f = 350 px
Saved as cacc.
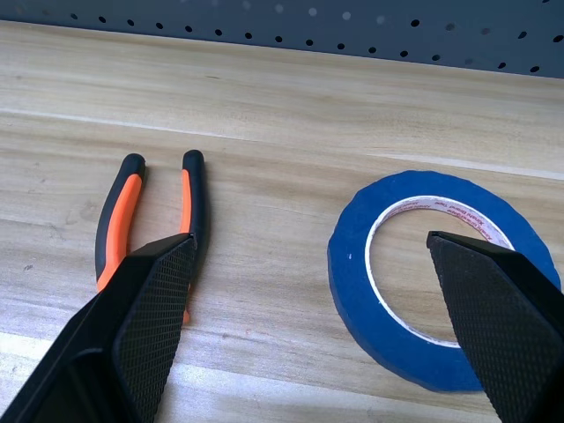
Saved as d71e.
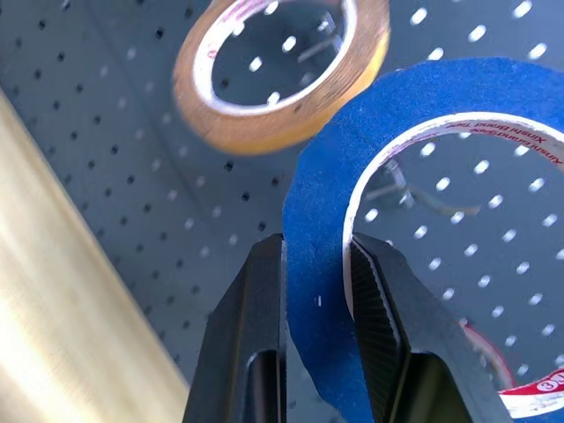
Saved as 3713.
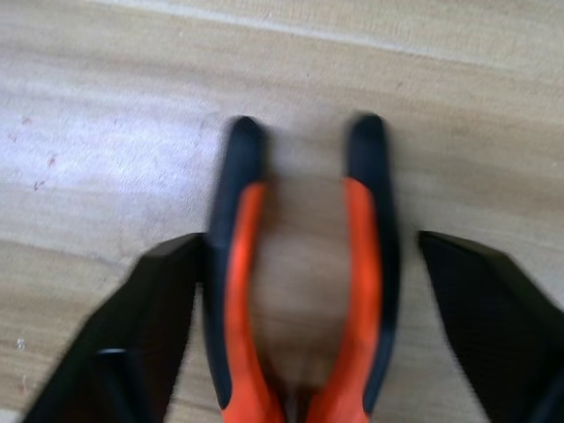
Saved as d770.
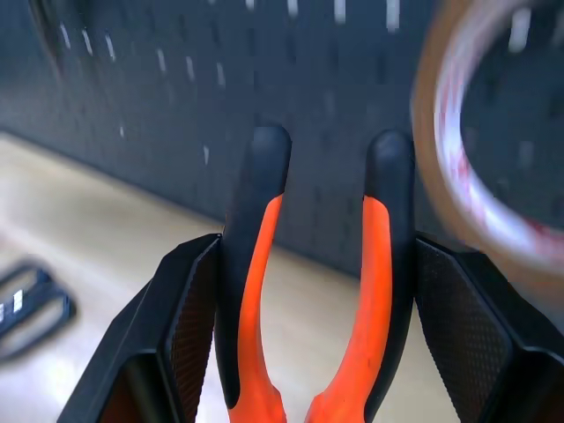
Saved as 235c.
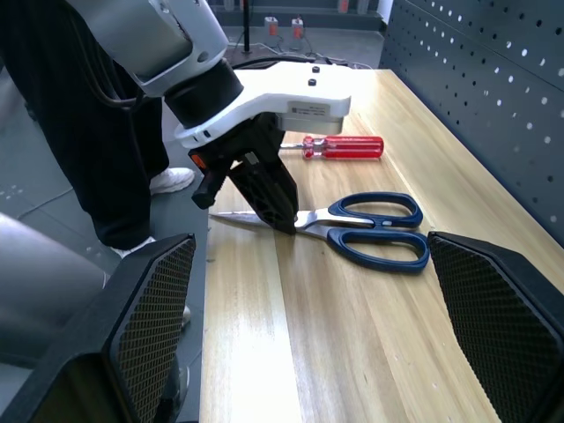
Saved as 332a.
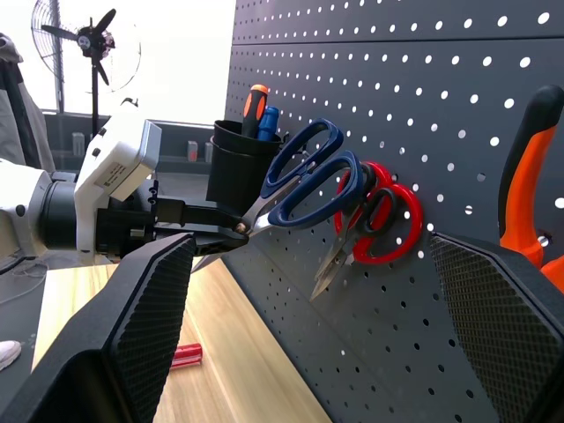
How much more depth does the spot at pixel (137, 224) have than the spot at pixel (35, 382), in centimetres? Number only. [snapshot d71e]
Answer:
5
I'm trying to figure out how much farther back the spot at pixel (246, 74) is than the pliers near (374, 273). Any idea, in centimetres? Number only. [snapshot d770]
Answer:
11
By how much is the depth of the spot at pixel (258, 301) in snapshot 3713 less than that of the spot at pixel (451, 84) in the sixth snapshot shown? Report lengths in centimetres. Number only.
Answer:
13
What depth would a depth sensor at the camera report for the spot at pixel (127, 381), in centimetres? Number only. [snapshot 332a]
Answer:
6
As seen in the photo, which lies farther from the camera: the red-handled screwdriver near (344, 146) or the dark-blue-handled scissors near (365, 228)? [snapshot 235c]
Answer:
red-handled screwdriver
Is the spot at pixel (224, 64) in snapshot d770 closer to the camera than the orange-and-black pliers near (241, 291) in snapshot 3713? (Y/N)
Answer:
N
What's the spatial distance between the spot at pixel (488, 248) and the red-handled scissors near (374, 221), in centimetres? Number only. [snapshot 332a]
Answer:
20
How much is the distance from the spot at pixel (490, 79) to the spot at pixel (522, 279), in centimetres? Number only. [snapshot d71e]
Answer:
16
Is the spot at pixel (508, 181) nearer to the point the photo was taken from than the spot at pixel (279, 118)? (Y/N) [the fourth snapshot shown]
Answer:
Y
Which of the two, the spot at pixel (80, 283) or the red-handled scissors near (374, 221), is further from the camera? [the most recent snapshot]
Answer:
spot at pixel (80, 283)
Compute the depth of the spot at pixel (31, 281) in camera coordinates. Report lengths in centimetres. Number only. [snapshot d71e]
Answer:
24
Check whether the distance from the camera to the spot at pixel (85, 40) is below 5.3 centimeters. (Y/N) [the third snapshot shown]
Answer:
N
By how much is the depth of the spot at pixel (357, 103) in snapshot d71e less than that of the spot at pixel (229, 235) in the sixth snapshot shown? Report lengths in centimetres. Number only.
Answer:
17
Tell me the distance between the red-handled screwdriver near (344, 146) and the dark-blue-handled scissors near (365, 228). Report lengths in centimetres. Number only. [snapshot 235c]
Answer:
11
